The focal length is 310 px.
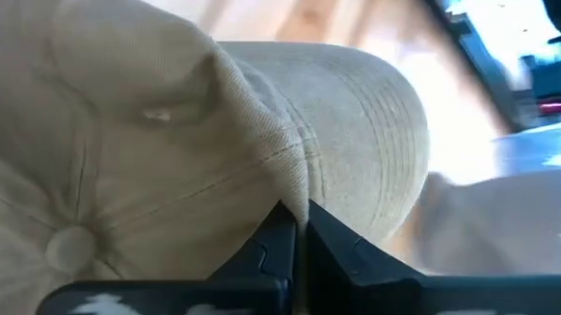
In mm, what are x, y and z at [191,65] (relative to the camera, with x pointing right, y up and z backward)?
(-34, 35, -118)

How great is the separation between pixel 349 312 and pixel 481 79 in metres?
0.577

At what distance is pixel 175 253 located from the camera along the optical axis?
0.129 metres

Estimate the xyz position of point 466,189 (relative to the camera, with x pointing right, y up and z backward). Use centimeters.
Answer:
(18.9, -3.2, -32.2)

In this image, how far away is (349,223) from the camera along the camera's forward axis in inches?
5.04

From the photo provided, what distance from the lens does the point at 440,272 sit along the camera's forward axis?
31.8cm

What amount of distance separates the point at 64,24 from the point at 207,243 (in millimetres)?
108

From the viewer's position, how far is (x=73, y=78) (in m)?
0.131

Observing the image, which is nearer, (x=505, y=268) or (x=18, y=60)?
(x=18, y=60)

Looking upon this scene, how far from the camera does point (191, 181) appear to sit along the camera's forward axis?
127 mm

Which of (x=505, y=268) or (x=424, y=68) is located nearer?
(x=505, y=268)

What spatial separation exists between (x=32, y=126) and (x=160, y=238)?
7.4cm

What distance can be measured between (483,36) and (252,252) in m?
0.574

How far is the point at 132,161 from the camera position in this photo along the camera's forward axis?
13.4cm

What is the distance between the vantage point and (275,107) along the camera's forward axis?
11.4 cm

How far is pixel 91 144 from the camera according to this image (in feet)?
0.446

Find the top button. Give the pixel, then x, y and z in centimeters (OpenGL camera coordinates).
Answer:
[69, 246], at (-9.2, -3.9, -13.3)

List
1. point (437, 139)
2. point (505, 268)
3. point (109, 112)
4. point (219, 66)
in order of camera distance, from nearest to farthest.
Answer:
point (219, 66) < point (109, 112) < point (505, 268) < point (437, 139)
